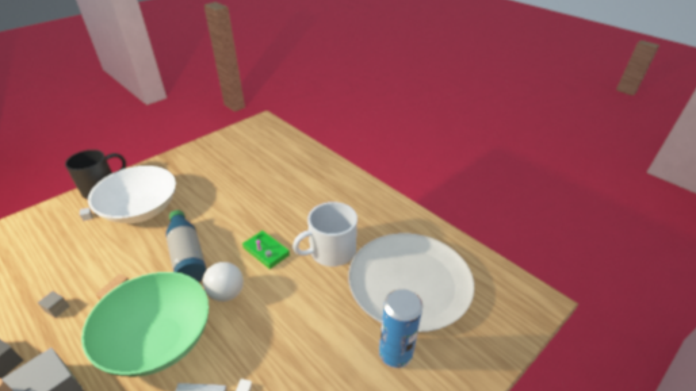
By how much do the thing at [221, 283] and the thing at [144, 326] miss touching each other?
9 millimeters

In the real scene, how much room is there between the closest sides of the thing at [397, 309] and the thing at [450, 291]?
7 millimeters

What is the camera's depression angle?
40°

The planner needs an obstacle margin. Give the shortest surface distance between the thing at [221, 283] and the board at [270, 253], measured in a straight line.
56 millimeters

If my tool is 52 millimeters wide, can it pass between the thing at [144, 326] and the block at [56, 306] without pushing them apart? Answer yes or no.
Yes

